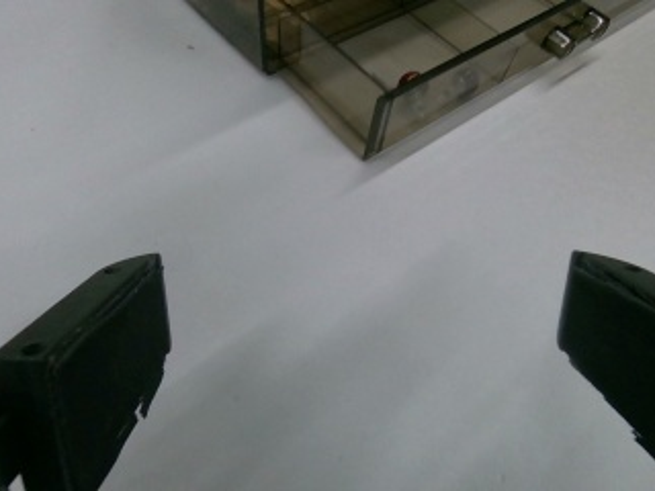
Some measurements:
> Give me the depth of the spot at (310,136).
around 17.4 cm
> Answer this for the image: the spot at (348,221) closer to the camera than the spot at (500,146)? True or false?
true
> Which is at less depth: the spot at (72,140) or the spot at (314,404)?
the spot at (314,404)
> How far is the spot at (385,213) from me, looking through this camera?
around 15.7 cm
